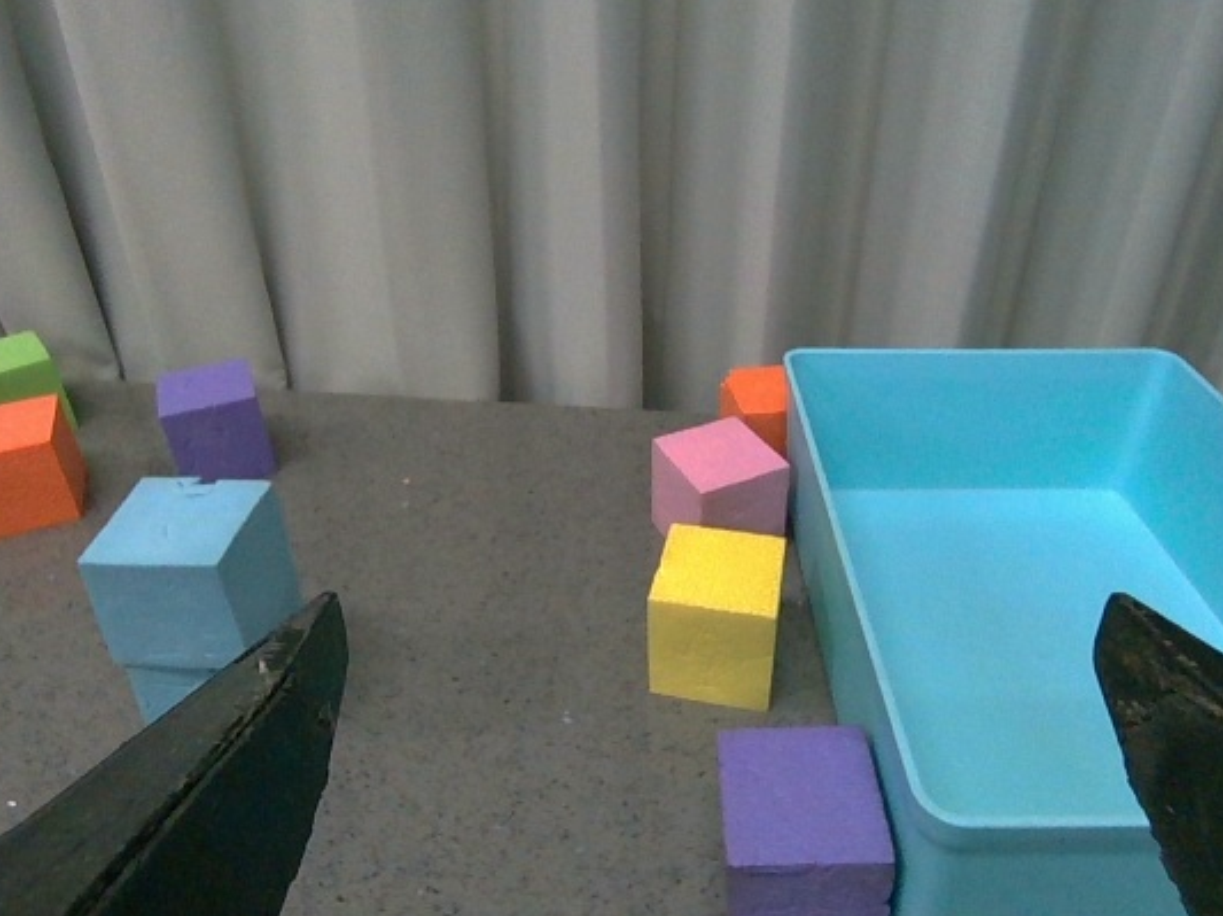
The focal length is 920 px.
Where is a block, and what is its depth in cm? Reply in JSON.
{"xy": [714, 586], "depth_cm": 43.0}
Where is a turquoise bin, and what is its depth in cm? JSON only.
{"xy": [985, 492], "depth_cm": 60.3}
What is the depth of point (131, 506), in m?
0.41
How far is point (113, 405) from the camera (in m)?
0.71
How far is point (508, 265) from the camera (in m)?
0.70
